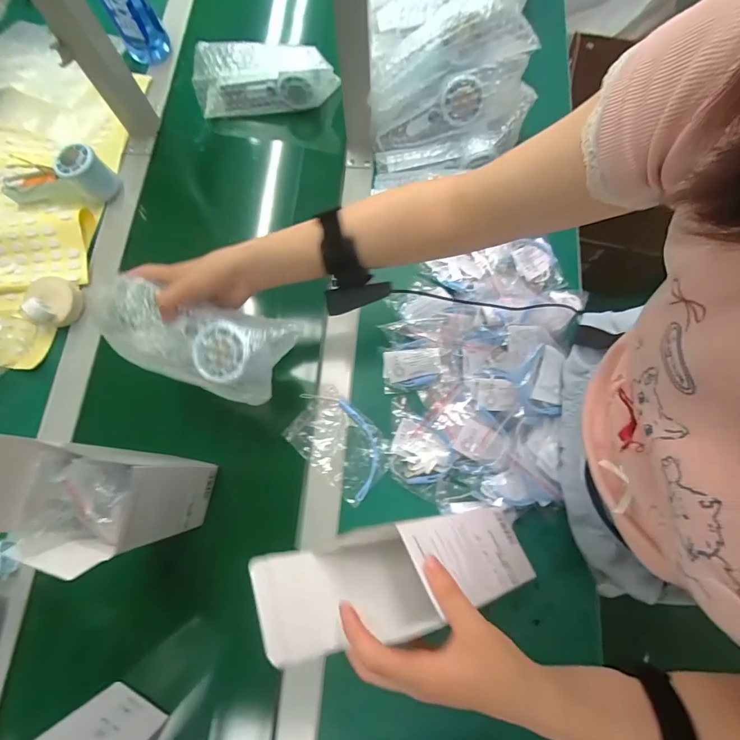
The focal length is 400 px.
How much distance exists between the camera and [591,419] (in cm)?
34.9

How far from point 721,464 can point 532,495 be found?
288 mm

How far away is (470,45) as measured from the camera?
0.481 metres

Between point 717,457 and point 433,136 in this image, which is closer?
point 717,457

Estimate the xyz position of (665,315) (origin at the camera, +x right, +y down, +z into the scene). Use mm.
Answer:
(155, -28, 210)

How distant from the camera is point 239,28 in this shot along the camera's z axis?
1092 millimetres

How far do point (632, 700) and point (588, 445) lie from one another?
175 mm

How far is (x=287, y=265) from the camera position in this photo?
1.269ft

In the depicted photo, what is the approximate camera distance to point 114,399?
0.508 metres

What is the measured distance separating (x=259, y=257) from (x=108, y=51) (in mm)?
400

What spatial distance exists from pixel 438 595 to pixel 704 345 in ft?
0.716

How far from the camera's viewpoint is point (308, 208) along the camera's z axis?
821 millimetres

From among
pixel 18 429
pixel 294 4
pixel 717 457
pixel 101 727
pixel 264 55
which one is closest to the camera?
pixel 717 457

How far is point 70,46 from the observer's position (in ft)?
1.600

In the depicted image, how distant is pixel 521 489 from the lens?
0.457 meters

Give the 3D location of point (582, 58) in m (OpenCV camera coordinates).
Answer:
(0.600, -0.880, 1.132)

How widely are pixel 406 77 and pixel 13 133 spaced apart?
1.964 feet

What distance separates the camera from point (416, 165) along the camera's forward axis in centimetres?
54.9

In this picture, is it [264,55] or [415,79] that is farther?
[264,55]

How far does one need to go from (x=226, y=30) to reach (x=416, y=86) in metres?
0.928

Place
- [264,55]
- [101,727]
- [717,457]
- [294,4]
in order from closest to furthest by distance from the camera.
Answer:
[717,457] → [101,727] → [264,55] → [294,4]

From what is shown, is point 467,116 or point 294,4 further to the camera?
point 294,4

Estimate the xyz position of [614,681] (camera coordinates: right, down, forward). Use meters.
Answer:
(0.167, 0.213, 0.274)
